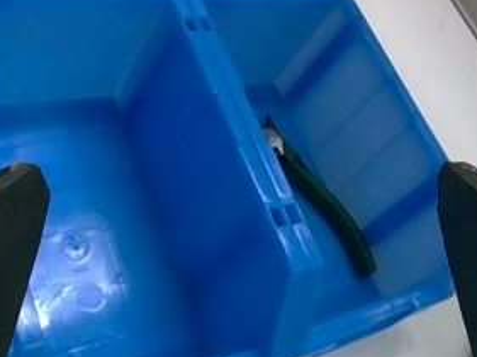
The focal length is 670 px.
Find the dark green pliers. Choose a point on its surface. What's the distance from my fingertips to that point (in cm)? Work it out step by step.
Where the fingertips would meet: at (236, 175), depth ≈ 14.9 cm
Dark green pliers: at (323, 199), depth ≈ 51.6 cm
Ahead = object depth − fingertip depth = 51.6 − 14.9 = 36.7 cm
Right of the fingertips ≈ 5.3 cm
Down from the fingertips ≈ 5.9 cm
Distance = √(ahead² + right² + down²) = √(36.7² + 5.3² + 5.9²) = 37.5 cm
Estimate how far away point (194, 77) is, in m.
0.406
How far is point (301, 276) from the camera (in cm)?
34.7
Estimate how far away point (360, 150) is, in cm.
50.8
